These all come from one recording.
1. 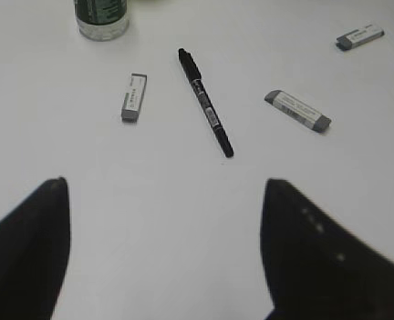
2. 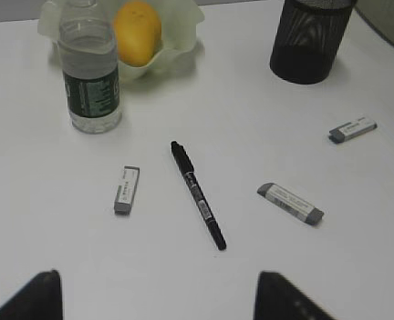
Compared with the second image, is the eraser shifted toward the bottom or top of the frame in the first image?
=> top
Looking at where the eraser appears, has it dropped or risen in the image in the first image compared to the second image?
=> risen
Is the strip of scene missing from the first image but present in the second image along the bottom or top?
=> top
